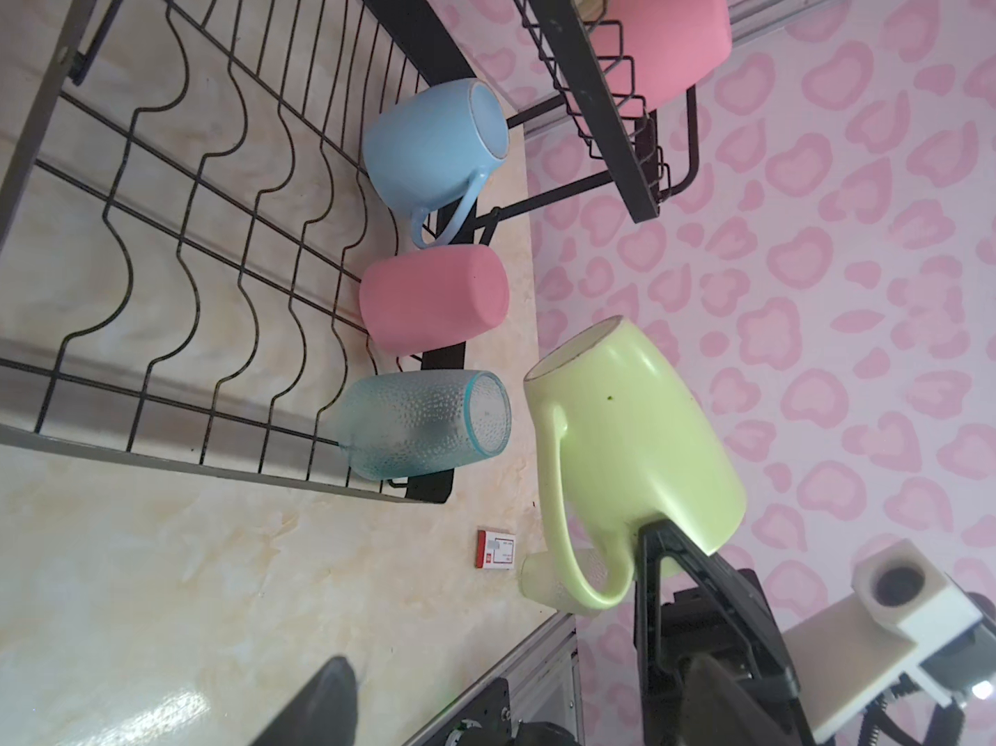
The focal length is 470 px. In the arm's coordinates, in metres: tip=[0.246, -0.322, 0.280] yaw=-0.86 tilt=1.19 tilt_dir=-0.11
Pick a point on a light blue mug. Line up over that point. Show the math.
Light blue mug: pixel (438, 148)
Where the gripper would land: (27, 593)
Gap right in the image ≈ 0.157 m
Gap up in the image ≈ 0.302 m
Image right, in the arm's axes = (cos(yaw), sin(yaw)) = (cos(-0.86), sin(-0.86)) = (0.652, -0.758)
Image up, in the arm's axes = (-sin(yaw), cos(yaw)) = (0.758, 0.652)
Move = gap right × image right + gap up × image up = 0.157 × (0.652, -0.758) + 0.302 × (0.758, 0.652) = (0.331, 0.078) m
Target = tip + move = (0.246, -0.322) + (0.331, 0.078) = (0.577, -0.244) m
Distance to move = √(0.331² + 0.078²) = 0.340 m
Lined up before moving (within 0.02 m)? 0.340 ≥ 0.02, so no
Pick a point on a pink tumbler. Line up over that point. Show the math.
Pink tumbler: pixel (432, 298)
Where the gripper would land: (27, 593)
Gap right in the image ≈ 0.163 m
Gap up in the image ≈ 0.187 m
Image right, in the arm's axes = (cos(yaw), sin(yaw)) = (cos(-0.86), sin(-0.86)) = (0.652, -0.758)
Image up, in the arm's axes = (-sin(yaw), cos(yaw)) = (0.758, 0.652)
Move = gap right × image right + gap up × image up = 0.163 × (0.652, -0.758) + 0.187 × (0.758, 0.652) = (0.248, -0.002) m
Target = tip + move = (0.246, -0.322) + (0.248, -0.002) = (0.494, -0.324) m
Distance to move = √(0.248² + (-0.002)²) = 0.248 m
Lined up before moving (within 0.02 m)? 0.248 ≥ 0.02, so no
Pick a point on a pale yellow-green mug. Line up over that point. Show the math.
Pale yellow-green mug: pixel (632, 447)
Where the gripper would land: (27, 593)
Gap right in the image ≈ 0.113 m
Gap up in the image ≈ 0.061 m
Image right, in the arm's axes = (cos(yaw), sin(yaw)) = (cos(-0.86), sin(-0.86)) = (0.652, -0.758)
Image up, in the arm's axes = (-sin(yaw), cos(yaw)) = (0.758, 0.652)
Move = gap right × image right + gap up × image up = 0.113 × (0.652, -0.758) + 0.061 × (0.758, 0.652) = (0.120, -0.046) m
Target = tip + move = (0.246, -0.322) + (0.120, -0.046) = (0.366, -0.368) m
Distance to move = √(0.120² + (-0.046)²) = 0.129 m
Lined up before moving (within 0.02 m)? 0.129 ≥ 0.02, so no
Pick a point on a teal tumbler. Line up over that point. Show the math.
Teal tumbler: pixel (423, 422)
Where the gripper would land: (27, 593)
Gap right in the image ≈ 0.152 m
Gap up in the image ≈ 0.094 m
Image right, in the arm's axes = (cos(yaw), sin(yaw)) = (cos(-0.86), sin(-0.86)) = (0.652, -0.758)
Image up, in the arm's axes = (-sin(yaw), cos(yaw)) = (0.758, 0.652)
Move = gap right × image right + gap up × image up = 0.152 × (0.652, -0.758) + 0.094 × (0.758, 0.652) = (0.170, -0.054) m
Target = tip + move = (0.246, -0.322) + (0.170, -0.054) = (0.416, -0.376) m
Distance to move = √(0.170² + (-0.054)²) = 0.178 m
Lined up before moving (within 0.02 m)? 0.178 ≥ 0.02, so no
